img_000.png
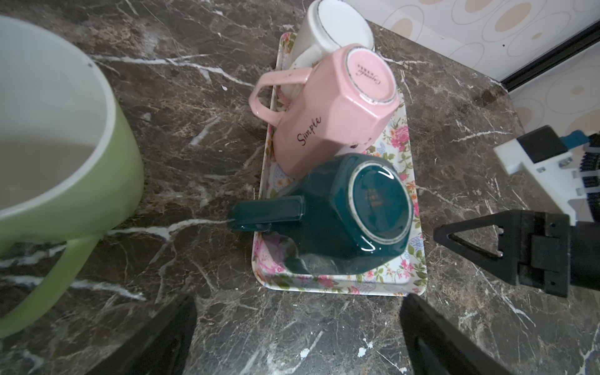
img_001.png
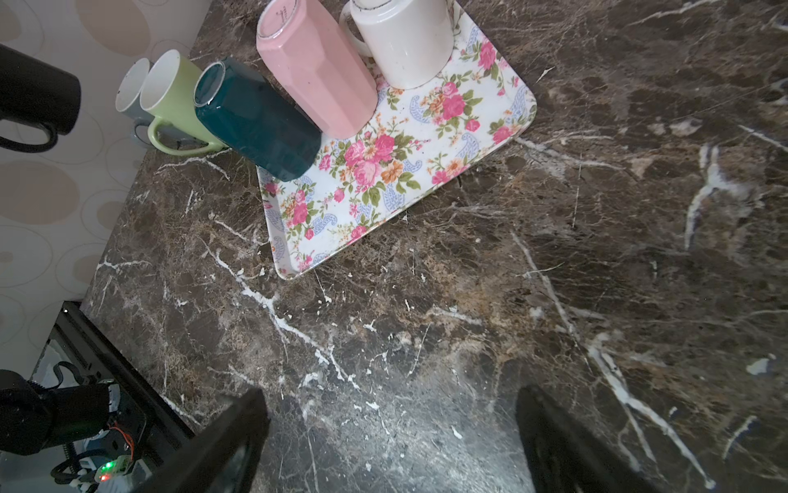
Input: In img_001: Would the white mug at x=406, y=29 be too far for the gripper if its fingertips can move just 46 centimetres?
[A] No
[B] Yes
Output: A
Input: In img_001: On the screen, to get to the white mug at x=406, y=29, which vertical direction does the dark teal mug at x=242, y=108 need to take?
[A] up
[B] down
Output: A
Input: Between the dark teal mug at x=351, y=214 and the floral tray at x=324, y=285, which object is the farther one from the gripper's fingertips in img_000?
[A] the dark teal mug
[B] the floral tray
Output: B
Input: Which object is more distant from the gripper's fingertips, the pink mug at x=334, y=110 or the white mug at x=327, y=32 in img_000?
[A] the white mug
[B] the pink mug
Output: A
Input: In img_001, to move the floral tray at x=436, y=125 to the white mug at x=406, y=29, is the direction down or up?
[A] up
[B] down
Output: A
